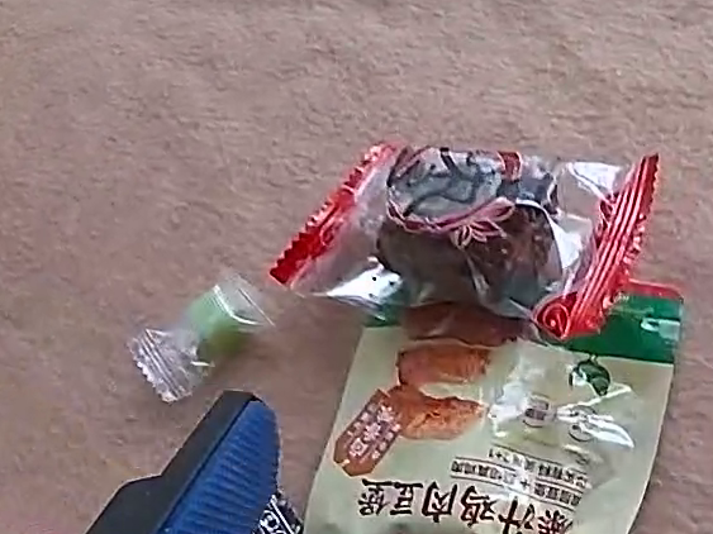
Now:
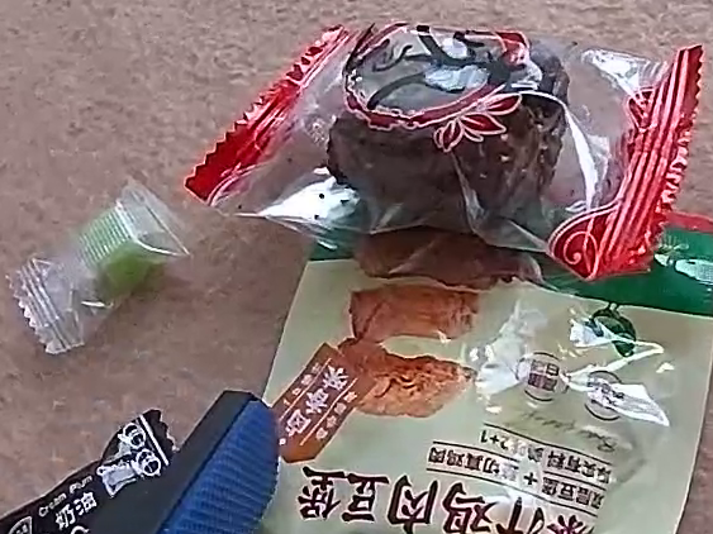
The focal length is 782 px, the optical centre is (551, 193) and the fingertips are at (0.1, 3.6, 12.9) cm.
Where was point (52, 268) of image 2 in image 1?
[163, 336]
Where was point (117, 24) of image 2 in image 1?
[201, 136]
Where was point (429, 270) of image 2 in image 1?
[455, 333]
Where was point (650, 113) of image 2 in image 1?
[616, 210]
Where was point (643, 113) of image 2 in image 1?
[611, 210]
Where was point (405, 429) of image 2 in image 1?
[436, 449]
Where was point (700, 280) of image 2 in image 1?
[661, 335]
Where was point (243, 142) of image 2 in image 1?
[313, 238]
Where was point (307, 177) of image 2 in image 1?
[362, 265]
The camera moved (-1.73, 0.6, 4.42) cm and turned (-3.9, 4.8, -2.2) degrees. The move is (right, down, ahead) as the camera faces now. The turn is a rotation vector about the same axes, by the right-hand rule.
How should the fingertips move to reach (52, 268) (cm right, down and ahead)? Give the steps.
Same point in image 1: (163, 336)
Lens distortion: too large to triangulate
Depth ≈ 13.8 cm
Right of the camera ≈ -10.4 cm
Down from the camera ≈ 1.6 cm
From the fingertips = (right, down, depth) - fingertips = (-10.4, 1.6, 13.8) - (0.1, 3.6, 12.9) = (-10.5, -2.0, 0.9) cm
Between the fingers? no
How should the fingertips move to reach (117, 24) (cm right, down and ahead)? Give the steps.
Same point in image 1: (201, 136)
Lens distortion: too large to triangulate
Depth ≈ 18.4 cm
Right of the camera ≈ -11.7 cm
Down from the camera ≈ -4.6 cm
From the fingertips = (right, down, depth) - fingertips = (-11.7, -4.6, 18.4) - (0.1, 3.6, 12.9) = (-11.8, -8.2, 5.5) cm
Between the fingers? no
